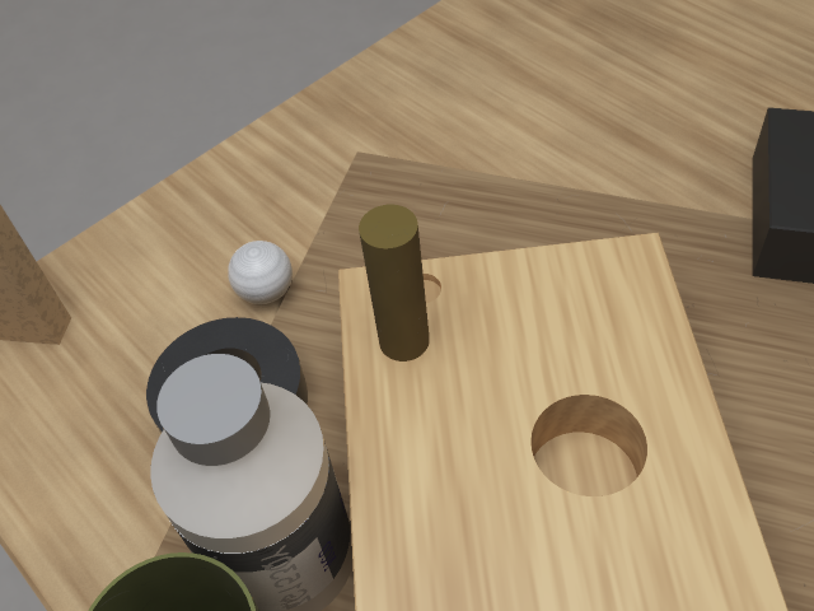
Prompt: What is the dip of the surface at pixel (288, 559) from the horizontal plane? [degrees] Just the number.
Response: 90

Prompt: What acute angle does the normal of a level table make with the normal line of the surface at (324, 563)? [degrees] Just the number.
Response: 90

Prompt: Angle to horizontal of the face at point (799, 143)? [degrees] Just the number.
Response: 0

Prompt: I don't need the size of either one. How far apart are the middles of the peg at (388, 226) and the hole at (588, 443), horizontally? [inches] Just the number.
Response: 3.1

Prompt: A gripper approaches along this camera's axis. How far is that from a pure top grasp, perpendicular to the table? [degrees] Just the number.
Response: 38

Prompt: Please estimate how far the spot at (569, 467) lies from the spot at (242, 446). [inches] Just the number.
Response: 5.2

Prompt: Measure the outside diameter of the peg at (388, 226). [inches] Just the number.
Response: 0.7

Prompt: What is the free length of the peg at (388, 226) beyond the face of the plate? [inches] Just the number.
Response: 2.5

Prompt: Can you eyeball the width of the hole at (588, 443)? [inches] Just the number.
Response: 1.5

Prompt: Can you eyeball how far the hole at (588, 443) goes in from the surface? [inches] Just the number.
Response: 1.1

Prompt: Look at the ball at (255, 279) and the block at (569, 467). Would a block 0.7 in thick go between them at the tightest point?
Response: Yes

